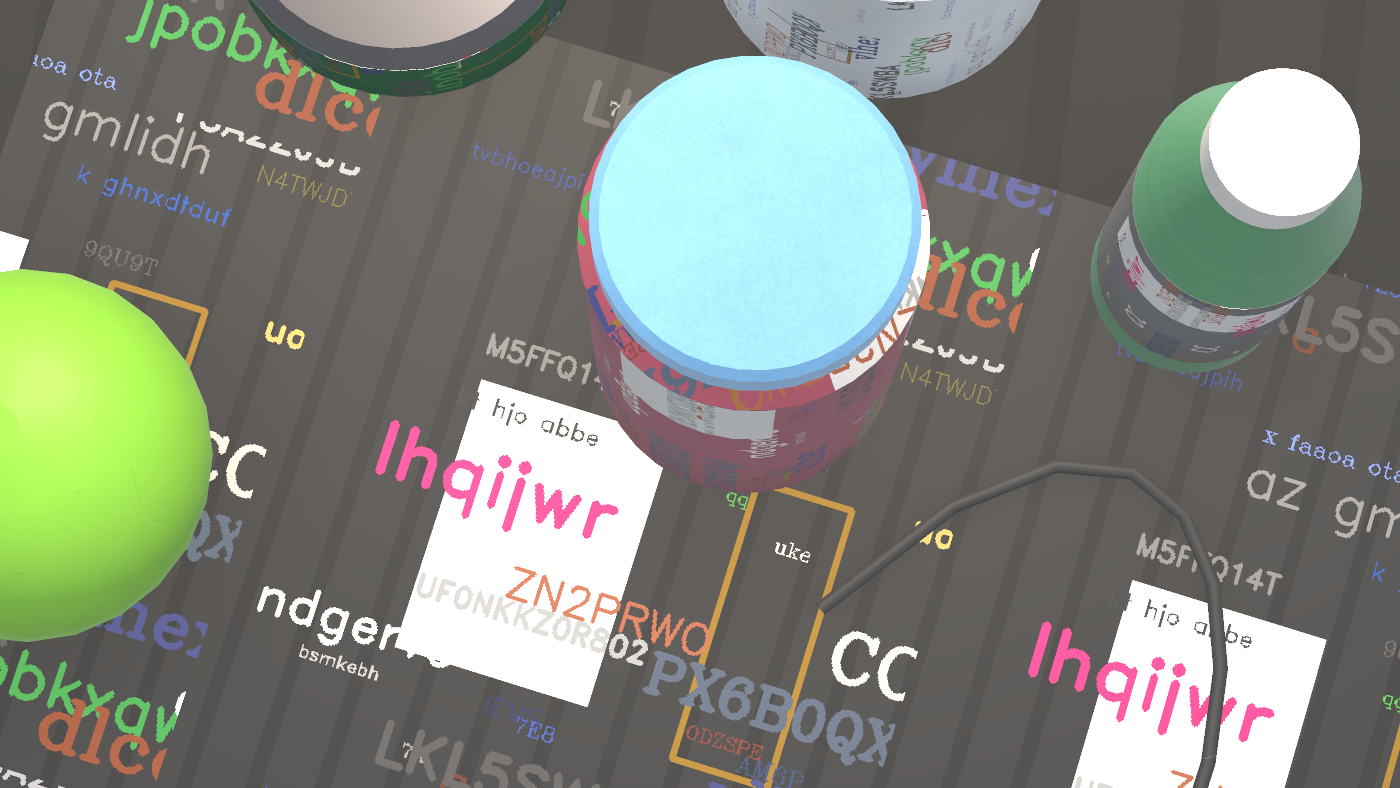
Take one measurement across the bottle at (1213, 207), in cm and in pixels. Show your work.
Physical size ~ 4.5 cm
Opposite edges: (1141, 159), (1319, 278)
Size in the image = sqrt((1319 - 1141)**2 + (278 - 159)**2) = 214 px
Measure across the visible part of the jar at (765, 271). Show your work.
Physical size ~ 6.9 cm
Opposite edges: (586, 301), (929, 244)
Size in the image = sqrt((929 - 586)**2 + (301 - 244)**2) = 348 px
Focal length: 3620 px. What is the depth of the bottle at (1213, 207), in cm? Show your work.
Distance = focal length * physical size / size in the image = 3620 * 4.5 / 214 = 76.1 cm
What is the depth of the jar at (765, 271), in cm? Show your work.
Distance = focal length * physical size / size in the image = 3620 * 6.9 / 348 = 71.8 cm
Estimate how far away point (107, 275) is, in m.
0.86
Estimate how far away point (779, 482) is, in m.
0.83
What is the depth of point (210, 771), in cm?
84.0
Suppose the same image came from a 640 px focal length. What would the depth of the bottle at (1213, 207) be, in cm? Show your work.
Distance = focal length * physical size / size in the image = 640 * 4.5 / 214 = 13.5 cm
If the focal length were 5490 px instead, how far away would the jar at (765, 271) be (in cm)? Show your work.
Distance = focal length * physical size / size in the image = 5490 * 6.9 / 348 = 108.9 cm
